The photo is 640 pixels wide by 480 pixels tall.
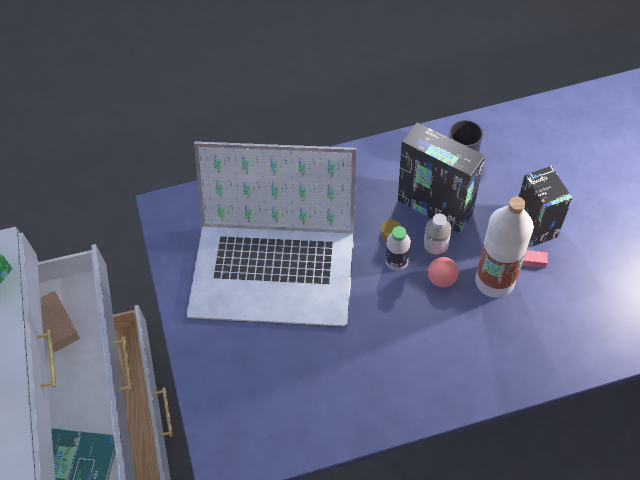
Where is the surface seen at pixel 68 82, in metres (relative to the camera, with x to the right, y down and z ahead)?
(-0.986, -0.617, 3.326)

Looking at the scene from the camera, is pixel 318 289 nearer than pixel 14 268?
Yes

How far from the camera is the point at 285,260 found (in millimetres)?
1937

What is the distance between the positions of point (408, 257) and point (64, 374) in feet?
3.27

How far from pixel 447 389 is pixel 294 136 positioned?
5.178 ft

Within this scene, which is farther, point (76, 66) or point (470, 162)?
point (76, 66)

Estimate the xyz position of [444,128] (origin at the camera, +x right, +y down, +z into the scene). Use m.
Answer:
(0.313, -0.280, 2.132)

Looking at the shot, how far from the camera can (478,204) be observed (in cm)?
201.0

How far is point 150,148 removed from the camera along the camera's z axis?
3.14 meters

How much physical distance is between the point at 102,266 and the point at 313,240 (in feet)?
2.34

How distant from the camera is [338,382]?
179.1 cm

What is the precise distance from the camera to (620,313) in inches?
72.79

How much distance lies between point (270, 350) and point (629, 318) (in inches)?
30.79

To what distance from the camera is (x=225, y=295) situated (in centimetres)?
189.6

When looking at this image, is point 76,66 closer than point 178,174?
No

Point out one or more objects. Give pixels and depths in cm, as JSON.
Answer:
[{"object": "bottle", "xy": [397, 249], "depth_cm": 185.0}, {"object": "laptop", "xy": [274, 234], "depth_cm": 197.4}]

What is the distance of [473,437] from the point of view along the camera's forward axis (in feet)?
8.29

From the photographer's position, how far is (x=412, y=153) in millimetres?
1839
